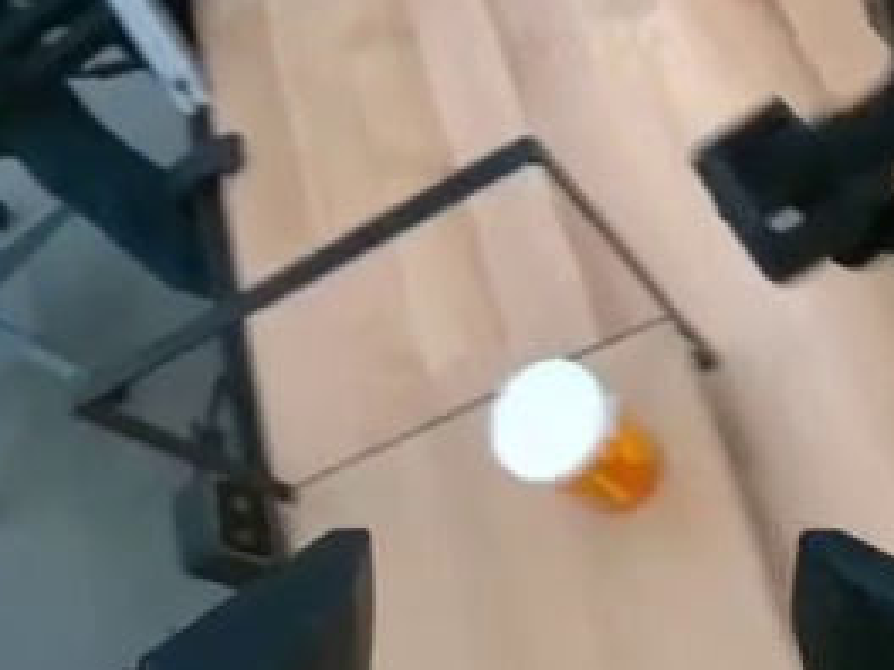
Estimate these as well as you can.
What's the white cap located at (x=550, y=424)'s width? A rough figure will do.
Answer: Approx. 0.04 m.
